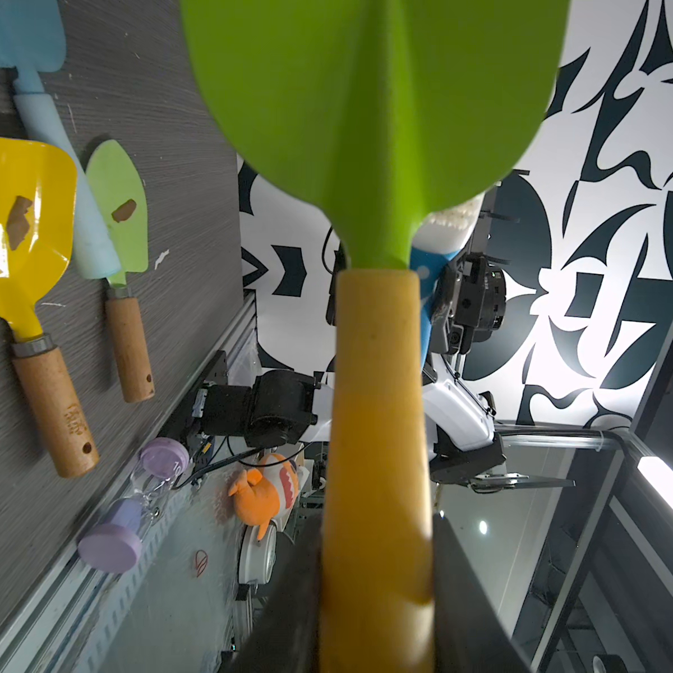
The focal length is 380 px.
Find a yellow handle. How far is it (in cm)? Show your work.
Location: (376, 627)
Edge pixels: (327, 471), (428, 471)
Size in the image = 428 - 327 = 101 px
True size ≈ 1.7 cm
Distance from the camera = focal length * true size / size in the image = 380 * 1.7 / 101 = 6.4 cm
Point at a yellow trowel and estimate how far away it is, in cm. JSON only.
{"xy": [21, 174], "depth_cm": 20.2}
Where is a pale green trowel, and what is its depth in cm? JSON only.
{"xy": [114, 178], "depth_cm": 29.7}
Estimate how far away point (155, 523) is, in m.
0.401
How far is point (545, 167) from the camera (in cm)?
68.7
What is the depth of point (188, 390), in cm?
49.0
